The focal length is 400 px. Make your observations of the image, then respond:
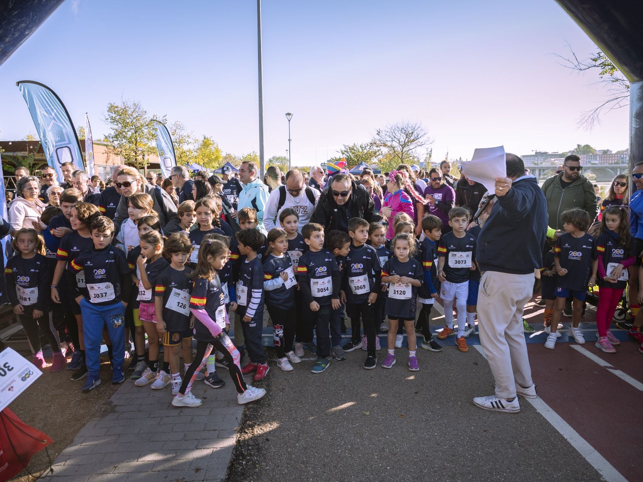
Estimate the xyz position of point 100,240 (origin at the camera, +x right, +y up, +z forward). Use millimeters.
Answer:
(-2177, 8, 3931)

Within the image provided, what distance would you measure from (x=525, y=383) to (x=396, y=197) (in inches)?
144

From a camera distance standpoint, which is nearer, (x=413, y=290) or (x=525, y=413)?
(x=525, y=413)

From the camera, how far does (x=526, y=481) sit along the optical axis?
2.55 m

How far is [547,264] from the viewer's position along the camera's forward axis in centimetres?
496

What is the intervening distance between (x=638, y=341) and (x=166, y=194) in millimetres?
6126

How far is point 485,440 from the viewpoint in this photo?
298 cm

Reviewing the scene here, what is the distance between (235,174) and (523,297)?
7.44m

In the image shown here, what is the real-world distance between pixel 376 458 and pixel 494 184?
2.14 meters

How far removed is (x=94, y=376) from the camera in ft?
13.0

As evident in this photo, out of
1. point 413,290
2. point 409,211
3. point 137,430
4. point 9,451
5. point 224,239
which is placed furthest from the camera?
point 409,211

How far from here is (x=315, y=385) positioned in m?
3.89

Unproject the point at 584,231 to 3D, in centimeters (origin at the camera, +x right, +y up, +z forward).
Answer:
(318, 11, 473)

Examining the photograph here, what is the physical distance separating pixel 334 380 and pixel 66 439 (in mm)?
2308

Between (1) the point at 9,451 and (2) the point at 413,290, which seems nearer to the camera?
(1) the point at 9,451

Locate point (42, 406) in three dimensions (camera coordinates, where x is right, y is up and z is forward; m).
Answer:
(-2.55, -1.52, 3.65)

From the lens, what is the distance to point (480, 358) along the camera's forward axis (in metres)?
4.38

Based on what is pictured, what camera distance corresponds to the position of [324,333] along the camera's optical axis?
14.1ft

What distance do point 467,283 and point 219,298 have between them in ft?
9.67

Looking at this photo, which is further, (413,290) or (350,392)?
(413,290)

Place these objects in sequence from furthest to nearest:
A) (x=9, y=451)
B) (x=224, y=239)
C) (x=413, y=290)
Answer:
(x=413, y=290), (x=224, y=239), (x=9, y=451)

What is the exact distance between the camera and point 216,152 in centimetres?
3961

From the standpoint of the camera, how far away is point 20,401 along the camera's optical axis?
3772 millimetres
